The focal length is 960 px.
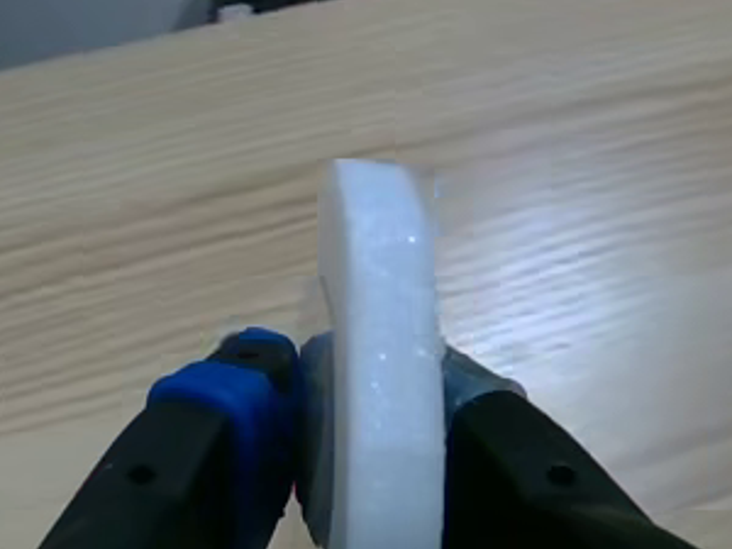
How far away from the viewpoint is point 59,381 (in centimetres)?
26.6

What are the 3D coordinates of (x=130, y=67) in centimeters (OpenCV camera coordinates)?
(-8.3, -7.3, 33.4)

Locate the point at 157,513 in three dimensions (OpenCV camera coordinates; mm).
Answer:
(-22, 26, 100)

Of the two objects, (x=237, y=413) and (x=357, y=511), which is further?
(x=237, y=413)

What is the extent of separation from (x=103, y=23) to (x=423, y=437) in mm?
819

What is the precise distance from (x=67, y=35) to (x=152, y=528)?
812 millimetres

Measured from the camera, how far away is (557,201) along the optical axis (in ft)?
1.016

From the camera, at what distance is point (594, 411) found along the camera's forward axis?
270 mm

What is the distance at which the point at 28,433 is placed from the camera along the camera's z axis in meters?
0.257

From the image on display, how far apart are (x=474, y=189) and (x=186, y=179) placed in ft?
0.300

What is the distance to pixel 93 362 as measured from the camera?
27.0 centimetres

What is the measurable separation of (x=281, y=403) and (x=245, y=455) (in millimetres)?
13

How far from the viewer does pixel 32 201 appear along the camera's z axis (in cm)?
30.0

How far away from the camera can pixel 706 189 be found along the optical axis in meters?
0.315

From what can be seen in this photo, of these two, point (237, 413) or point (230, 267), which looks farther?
point (230, 267)

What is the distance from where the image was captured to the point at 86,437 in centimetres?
25.7

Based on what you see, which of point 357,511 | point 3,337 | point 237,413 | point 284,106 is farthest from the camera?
point 284,106

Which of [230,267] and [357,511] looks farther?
[230,267]

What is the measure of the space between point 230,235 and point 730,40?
188 mm

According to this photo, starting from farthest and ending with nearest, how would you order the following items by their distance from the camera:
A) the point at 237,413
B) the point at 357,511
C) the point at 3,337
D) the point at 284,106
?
1. the point at 284,106
2. the point at 3,337
3. the point at 237,413
4. the point at 357,511

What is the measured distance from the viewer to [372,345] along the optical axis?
114 millimetres

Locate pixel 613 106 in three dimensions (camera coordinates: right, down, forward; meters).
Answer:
(0.080, -0.055, 0.333)

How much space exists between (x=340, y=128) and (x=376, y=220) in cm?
20.4
